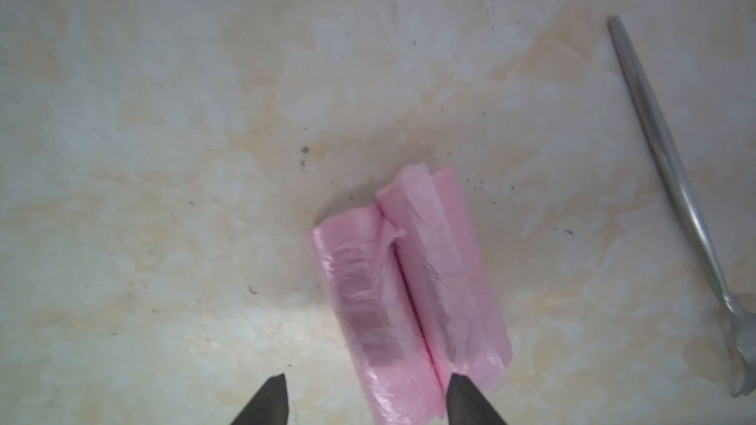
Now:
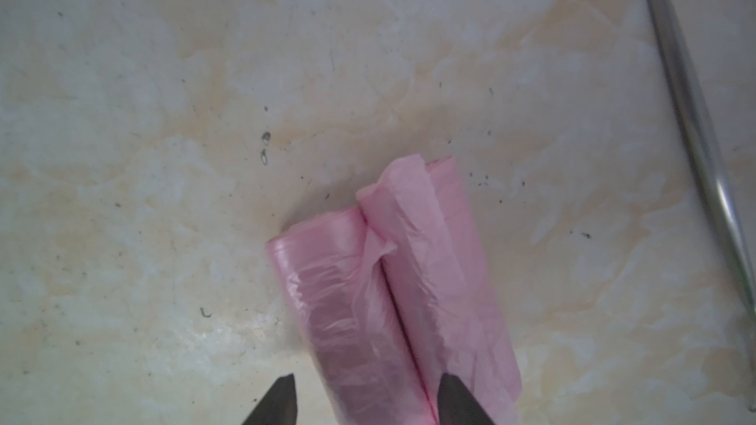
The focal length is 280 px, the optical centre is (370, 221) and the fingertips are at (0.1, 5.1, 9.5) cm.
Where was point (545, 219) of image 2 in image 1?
[532, 218]
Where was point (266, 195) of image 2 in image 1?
[304, 196]
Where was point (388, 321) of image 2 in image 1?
[399, 292]
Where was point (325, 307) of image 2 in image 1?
[351, 280]
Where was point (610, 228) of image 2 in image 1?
[590, 226]
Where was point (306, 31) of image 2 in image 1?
[338, 70]
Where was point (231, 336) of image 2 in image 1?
[272, 310]
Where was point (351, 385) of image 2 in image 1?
[370, 343]
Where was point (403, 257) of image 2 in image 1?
[412, 240]
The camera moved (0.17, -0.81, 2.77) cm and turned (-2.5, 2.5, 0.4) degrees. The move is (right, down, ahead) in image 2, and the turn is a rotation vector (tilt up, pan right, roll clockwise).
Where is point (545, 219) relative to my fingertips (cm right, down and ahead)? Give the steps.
Match in image 1: (532, 218)
Lens distortion: small
Corrected for the turn = (532, 218) rotated by (2.5, -2.5, -0.4) degrees = (516, 205)
Shift in x = 516 - 545 = -29 px
Pixels from centre = 516 - 370 = 146 px
Depth = (focal length * move right - pixels from centre * move ahead) / shift = (280 * 0.17 - 146 * 2.77) / (-29) = (47.6 - 404.42) / (-29) = -356.82 / (-29) = 12.3 cm
Right of the camera = (x - centre x) * depth / focal length = (545 - 370) * 12.3 / 280 = 7.7 cm
Down from the camera = (y - centre y) * depth / focal length = (219 - 221) * 12.3 / 280 = -0.1 cm
Offset = (right, down, depth) - fingertips = (7.7, -0.1, 12.3) - (0.1, 5.1, 9.5) = (7.6, -5.2, 2.8) cm
Between the fingers? no
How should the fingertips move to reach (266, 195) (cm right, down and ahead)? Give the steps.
Match in image 1: (304, 196)
Lens distortion: small
Corrected for the turn = (304, 196) rotated by (2.5, -2.5, -0.4) degrees = (290, 184)
Shift in x = 290 - 266 = 24 px
Pixels from centre = 290 - 370 = -80 px
Depth = (focal length * move right - pixels from centre * move ahead) / shift = (280 * 0.17 - (-80) * 2.77) / 24 = (47.6 - (-221.6)) / 24 = 269.2 / 24 = 11.2 cm
Right of the camera = (x - centre x) * depth / focal length = (266 - 370) * 11.2 / 280 = -4.2 cm
Down from the camera = (y - centre y) * depth / focal length = (195 - 221) * 11.2 / 280 = -1.0 cm
Offset = (right, down, depth) - fingertips = (-4.2, -1.0, 11.2) - (0.1, 5.1, 9.5) = (-4.3, -6.1, 1.7) cm
Between the fingers? no
